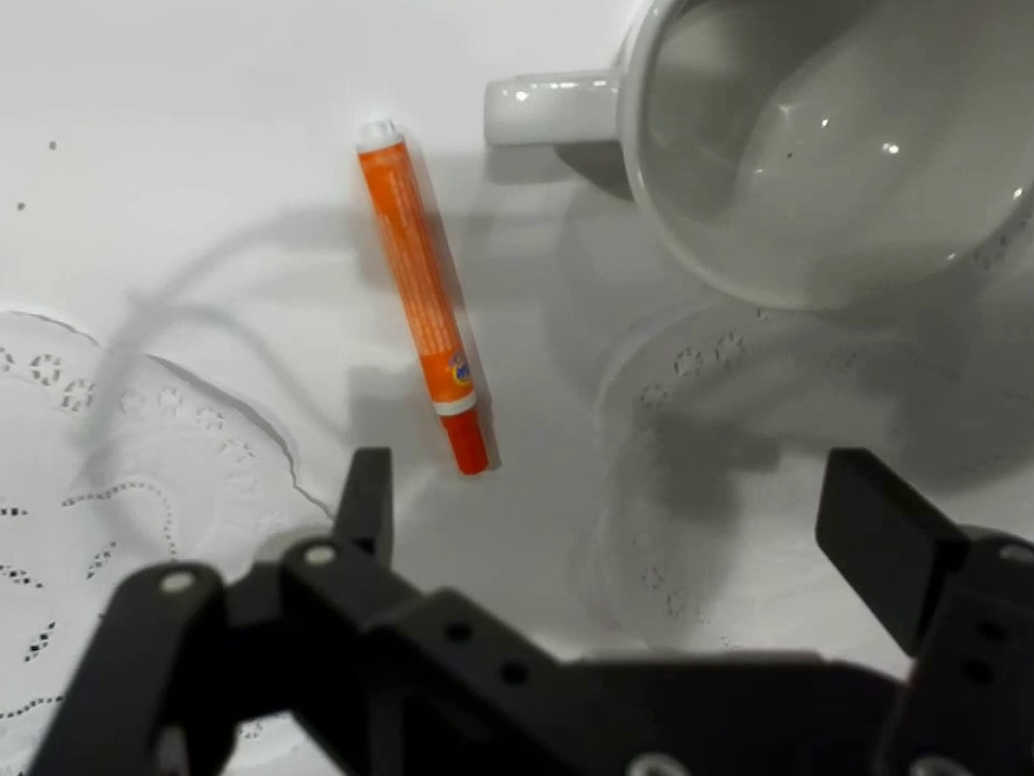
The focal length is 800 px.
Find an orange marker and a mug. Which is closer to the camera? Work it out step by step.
Orange marker: at (421, 297), depth: about 27.9 cm
Mug: at (840, 147), depth: about 24.9 cm
Depths: 24.9 < 27.9
Closer: mug
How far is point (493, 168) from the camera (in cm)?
26.9
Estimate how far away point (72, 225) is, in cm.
28.1
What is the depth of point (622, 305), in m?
0.289
